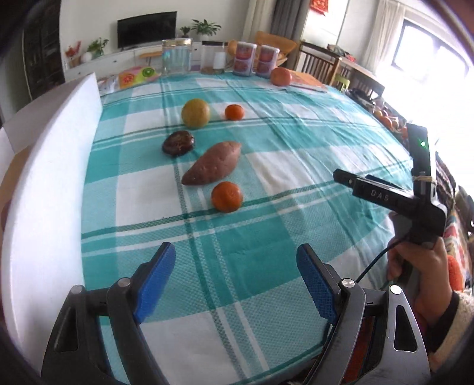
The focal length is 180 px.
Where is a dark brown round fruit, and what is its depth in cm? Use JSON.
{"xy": [180, 142], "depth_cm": 22.1}
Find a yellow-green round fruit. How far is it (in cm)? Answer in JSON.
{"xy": [196, 111], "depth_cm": 25.5}
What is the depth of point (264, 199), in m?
0.213
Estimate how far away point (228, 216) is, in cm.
19.4
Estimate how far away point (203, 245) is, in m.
0.169
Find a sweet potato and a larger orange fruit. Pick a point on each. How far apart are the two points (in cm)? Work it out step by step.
Sweet potato: pixel (218, 162), depth ≈ 19.5 cm
Larger orange fruit: pixel (226, 195), depth ≈ 18.0 cm
Gap across the image ≈ 3.7 cm
Depth gap = 19.5 - 18.0 = 1.5 cm
Straight-line distance = √(gap across the image² + depth gap²) = √(3.7² + 1.5²) = 4.0 cm
